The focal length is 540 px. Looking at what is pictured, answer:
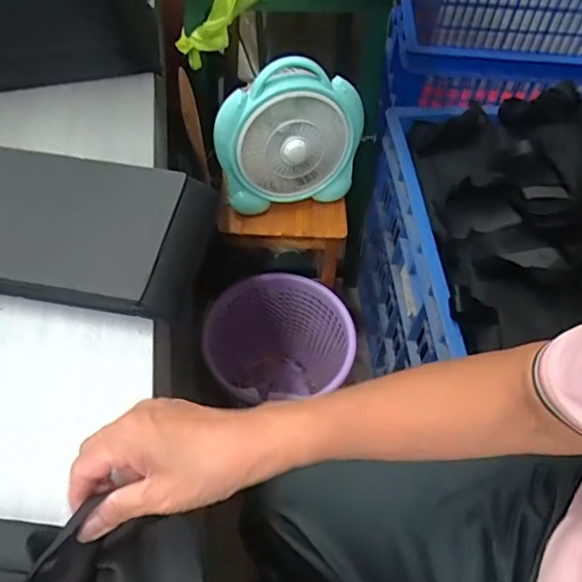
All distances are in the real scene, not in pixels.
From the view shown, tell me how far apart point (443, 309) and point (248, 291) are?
1.279 feet

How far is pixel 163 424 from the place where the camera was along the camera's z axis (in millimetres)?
333

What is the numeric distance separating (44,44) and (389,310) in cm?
77.3

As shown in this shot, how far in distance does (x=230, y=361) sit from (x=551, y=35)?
1419mm

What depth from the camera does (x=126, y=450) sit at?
326 millimetres

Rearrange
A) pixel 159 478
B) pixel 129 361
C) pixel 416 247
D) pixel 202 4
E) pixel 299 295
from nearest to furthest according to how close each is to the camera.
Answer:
1. pixel 159 478
2. pixel 129 361
3. pixel 202 4
4. pixel 416 247
5. pixel 299 295

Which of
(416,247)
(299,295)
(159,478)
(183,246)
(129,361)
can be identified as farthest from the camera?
(299,295)

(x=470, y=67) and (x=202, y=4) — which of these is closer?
(x=202, y=4)

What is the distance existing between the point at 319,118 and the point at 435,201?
23.2 centimetres

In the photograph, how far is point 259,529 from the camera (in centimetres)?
55.8

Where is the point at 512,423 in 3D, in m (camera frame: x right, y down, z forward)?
(0.154, 0.093, 0.384)

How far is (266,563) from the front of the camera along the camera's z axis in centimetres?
57.3

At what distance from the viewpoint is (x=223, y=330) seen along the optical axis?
1091 mm

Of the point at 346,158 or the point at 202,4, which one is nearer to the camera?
the point at 202,4

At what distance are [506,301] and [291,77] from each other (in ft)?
1.47

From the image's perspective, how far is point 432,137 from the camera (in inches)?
36.71

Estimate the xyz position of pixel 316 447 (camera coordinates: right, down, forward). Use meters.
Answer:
(0.016, 0.099, 0.344)

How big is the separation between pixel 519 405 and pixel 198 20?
72.9 cm

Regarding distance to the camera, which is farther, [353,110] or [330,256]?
[330,256]

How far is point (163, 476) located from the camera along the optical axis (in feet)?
1.07

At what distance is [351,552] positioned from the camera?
0.50 m

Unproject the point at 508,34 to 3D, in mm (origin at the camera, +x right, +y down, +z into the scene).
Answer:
(683, -805, 1726)

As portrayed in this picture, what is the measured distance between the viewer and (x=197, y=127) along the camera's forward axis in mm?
763
